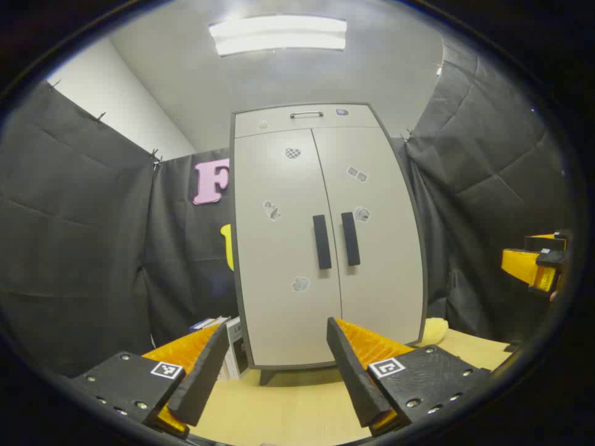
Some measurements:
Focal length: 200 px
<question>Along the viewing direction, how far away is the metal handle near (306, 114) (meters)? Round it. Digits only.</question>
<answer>0.63</answer>
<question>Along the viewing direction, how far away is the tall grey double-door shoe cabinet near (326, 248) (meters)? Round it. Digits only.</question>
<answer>0.48</answer>
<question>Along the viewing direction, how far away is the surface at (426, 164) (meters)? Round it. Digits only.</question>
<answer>1.15</answer>
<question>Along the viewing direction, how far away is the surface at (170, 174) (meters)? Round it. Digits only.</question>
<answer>1.11</answer>
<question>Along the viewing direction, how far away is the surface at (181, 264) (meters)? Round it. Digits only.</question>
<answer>0.95</answer>
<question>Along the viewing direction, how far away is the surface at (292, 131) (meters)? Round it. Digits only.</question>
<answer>0.61</answer>
